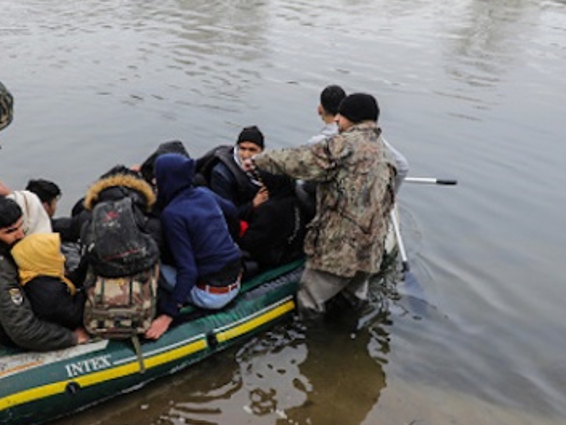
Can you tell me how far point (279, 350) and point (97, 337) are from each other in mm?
1466

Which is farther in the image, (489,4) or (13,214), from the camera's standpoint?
(489,4)

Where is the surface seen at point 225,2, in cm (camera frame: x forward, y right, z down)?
(1728, -141, -510)

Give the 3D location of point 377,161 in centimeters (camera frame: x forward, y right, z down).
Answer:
(513, 66, -36)

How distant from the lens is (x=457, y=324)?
5.96 metres

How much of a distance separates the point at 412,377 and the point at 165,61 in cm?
877

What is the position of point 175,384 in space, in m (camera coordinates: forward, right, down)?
(5.00, -0.75, 1.18)

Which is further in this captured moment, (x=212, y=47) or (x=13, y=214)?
(x=212, y=47)

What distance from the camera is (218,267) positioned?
504cm

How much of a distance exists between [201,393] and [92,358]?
822 millimetres

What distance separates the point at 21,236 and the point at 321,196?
7.09 feet

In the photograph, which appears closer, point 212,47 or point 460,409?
point 460,409

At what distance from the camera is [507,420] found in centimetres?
492

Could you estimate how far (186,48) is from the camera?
43.9ft

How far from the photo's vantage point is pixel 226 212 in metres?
5.34

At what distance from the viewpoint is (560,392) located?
5268mm

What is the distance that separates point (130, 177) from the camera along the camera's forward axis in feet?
15.8

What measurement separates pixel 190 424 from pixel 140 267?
1.06 metres

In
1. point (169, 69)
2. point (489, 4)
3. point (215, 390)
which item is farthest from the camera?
point (489, 4)

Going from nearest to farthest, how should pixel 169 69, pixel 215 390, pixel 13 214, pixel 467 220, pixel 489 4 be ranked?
pixel 13 214 < pixel 215 390 < pixel 467 220 < pixel 169 69 < pixel 489 4

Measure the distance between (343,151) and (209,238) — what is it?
1.11 m

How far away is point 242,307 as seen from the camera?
210 inches

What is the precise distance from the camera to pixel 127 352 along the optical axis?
469cm
